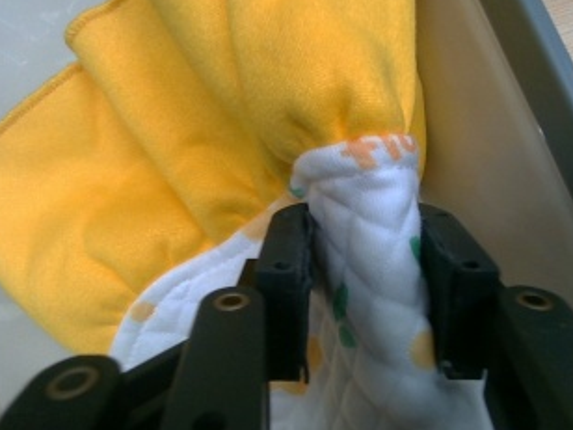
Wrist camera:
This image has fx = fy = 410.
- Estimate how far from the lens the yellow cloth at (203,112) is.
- 115 millimeters
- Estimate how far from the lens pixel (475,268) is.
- 66 millimeters
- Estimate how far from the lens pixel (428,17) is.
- 106 millimeters
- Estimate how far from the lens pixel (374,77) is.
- 73 millimeters
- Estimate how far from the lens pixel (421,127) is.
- 122 millimeters
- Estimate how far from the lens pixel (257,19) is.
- 77 millimeters
